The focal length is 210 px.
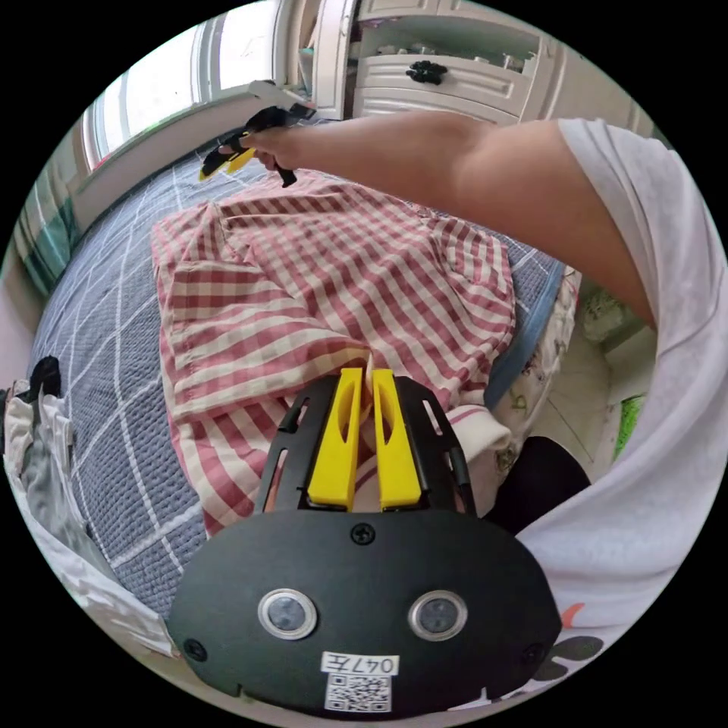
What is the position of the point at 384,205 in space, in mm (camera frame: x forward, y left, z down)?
(311, -32, -290)

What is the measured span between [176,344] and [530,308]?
1.592 feet

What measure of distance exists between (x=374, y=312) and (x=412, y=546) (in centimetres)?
20.9

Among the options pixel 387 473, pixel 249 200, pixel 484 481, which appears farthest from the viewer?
pixel 249 200

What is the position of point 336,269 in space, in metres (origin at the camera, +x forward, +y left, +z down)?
(0.257, 0.038, -0.129)

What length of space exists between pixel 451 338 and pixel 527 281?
9.47 inches

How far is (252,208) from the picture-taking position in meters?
0.308

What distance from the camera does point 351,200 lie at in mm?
326

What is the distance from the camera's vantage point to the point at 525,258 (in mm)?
327

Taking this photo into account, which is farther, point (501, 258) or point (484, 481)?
point (501, 258)

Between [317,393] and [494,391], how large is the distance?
201 mm

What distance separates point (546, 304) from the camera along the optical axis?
0.284m

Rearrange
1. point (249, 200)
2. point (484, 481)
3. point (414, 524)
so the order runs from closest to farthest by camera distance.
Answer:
point (414, 524)
point (484, 481)
point (249, 200)

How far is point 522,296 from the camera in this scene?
0.277 m

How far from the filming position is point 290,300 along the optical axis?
227 mm

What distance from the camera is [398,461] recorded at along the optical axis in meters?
0.072

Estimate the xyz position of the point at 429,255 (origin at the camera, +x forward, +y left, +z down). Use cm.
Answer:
(25.0, -8.3, -15.0)

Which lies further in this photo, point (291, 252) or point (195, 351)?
point (291, 252)

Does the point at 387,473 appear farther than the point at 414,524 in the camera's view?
Yes

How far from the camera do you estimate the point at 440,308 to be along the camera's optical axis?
23.0 centimetres

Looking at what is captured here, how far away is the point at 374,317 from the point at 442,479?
18.2 centimetres

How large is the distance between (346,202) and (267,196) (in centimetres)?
16.6

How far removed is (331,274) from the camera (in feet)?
0.830
